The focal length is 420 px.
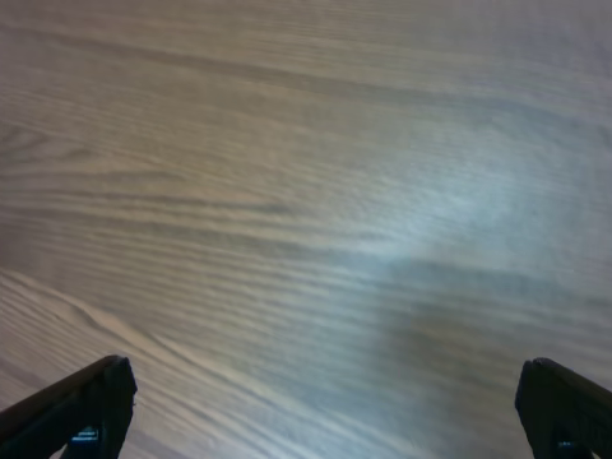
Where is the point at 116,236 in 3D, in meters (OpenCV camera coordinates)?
(-0.149, 0.006, 0.333)

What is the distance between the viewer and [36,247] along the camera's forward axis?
0.359 meters

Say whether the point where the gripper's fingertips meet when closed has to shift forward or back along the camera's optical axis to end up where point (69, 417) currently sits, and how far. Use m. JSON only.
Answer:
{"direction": "back", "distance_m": 0.020}

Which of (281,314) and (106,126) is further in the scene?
(106,126)

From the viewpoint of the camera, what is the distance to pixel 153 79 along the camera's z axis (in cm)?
33.4

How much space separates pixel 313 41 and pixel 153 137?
143mm

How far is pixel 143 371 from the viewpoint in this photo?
12.41 inches

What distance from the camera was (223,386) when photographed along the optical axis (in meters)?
0.293

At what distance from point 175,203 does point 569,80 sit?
0.276 m

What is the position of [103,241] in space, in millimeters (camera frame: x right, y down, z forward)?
(-161, 10, 337)

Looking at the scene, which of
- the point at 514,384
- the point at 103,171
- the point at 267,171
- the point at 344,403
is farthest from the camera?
the point at 103,171

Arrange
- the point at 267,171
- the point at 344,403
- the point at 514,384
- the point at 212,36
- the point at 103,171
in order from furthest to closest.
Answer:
the point at 103,171, the point at 212,36, the point at 267,171, the point at 344,403, the point at 514,384

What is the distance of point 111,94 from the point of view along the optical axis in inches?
13.64

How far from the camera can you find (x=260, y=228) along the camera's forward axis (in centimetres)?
29.3

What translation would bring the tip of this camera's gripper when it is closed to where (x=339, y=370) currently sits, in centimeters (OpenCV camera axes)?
(1.8, 5.7, 17.3)

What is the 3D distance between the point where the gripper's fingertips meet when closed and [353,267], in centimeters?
17.7

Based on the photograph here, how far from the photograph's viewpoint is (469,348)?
24.3 cm

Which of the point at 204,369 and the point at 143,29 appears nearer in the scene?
the point at 204,369

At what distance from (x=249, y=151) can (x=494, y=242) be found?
177 millimetres

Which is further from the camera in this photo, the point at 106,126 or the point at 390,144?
the point at 106,126

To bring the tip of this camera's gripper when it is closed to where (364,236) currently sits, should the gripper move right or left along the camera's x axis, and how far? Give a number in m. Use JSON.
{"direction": "right", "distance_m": 0.034}

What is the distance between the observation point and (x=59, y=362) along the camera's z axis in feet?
1.121

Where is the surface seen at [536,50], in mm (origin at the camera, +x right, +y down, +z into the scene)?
(141, -109, 243)

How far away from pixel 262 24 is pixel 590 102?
0.740ft

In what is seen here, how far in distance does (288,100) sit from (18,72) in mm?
269

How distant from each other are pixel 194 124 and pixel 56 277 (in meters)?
0.173

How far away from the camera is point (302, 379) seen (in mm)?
275
